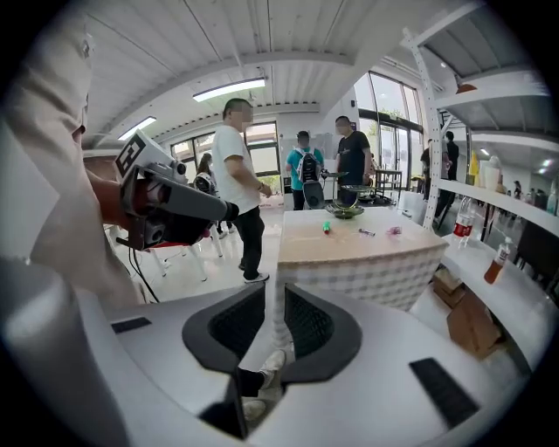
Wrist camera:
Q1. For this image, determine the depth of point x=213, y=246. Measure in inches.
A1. 84.3 inches.

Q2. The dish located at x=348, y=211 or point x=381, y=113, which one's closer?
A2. The dish located at x=348, y=211.

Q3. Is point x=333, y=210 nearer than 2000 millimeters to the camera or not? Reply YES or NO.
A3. YES.

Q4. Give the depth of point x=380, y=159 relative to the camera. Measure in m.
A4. 3.513 meters.

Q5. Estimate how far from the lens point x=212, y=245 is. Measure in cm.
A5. 217.8 centimeters.

